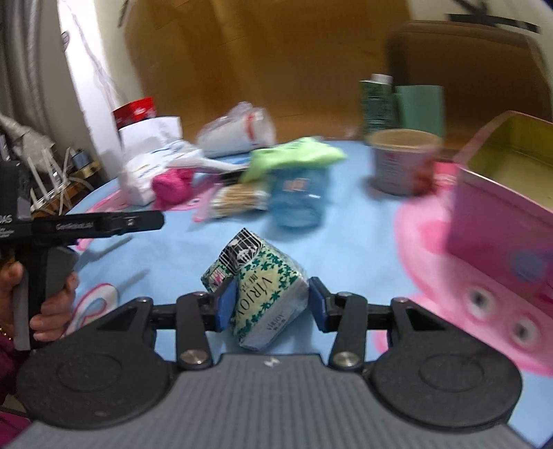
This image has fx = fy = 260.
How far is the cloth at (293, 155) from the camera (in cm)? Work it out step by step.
Actual size ≈ 9.9 cm
Endpoints: (249, 165), (336, 147)
Size in pixels = √((336 − 249)² + (165 − 147)²) = 89 px
Depth = focal length × actual size / size in pixels = 260 × 9.9 / 89 = 28.9 cm
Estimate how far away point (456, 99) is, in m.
0.340
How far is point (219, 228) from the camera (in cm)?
28.3
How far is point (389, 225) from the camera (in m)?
0.215
